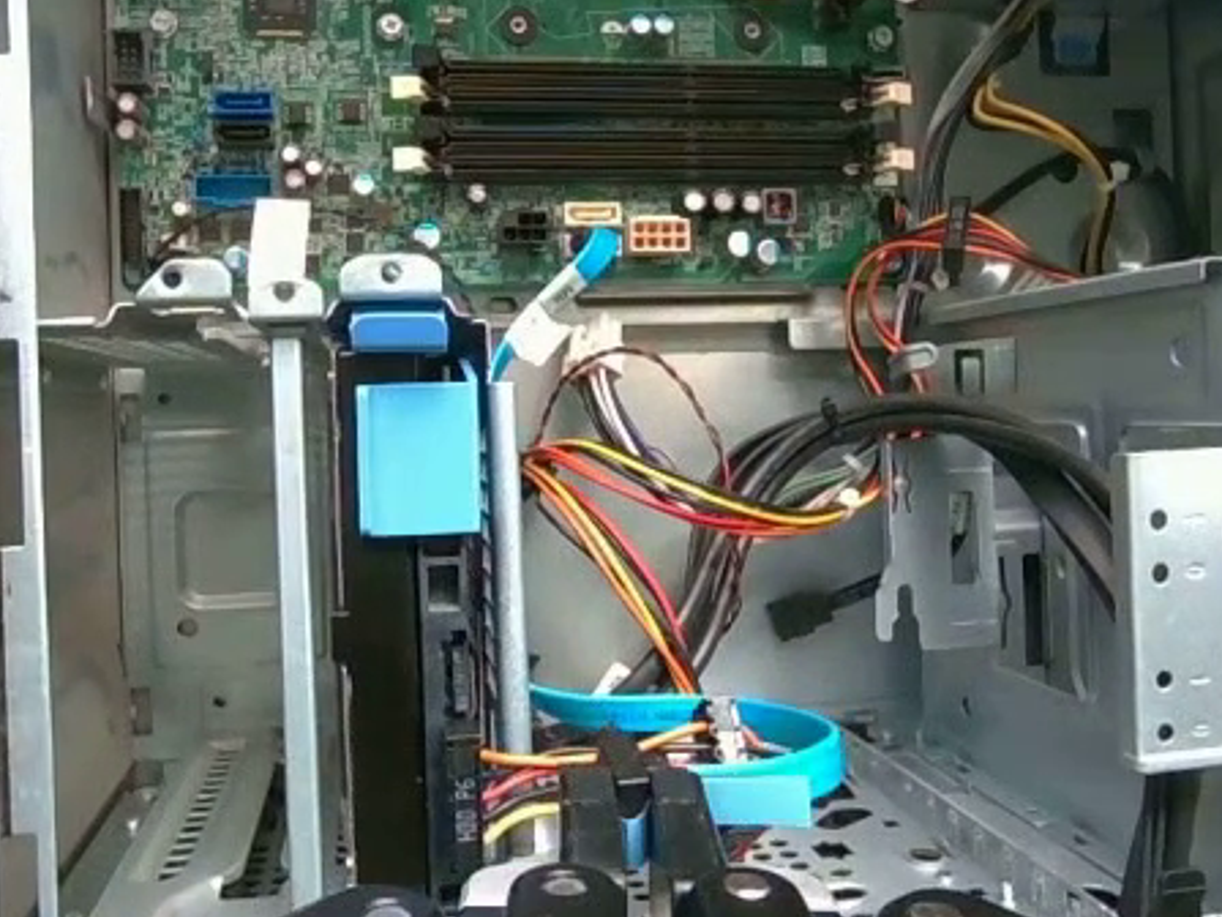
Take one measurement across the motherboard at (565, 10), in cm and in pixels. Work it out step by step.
Actual size ~ 24.0 cm
Edge pixels: (113, 10), (896, 10)
Size in pixels = 896 - 113 = 783 px
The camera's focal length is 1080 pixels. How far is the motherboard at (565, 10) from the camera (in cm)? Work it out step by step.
Depth = focal length * actual size / size in pixels = 1080 * 24.0 / 783 = 33.1 cm
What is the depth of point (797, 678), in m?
0.36
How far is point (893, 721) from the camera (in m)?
0.36
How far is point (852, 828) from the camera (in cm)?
28.0
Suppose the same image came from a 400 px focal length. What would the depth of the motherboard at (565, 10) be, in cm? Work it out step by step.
Depth = focal length * actual size / size in pixels = 400 * 24.0 / 783 = 12.3 cm
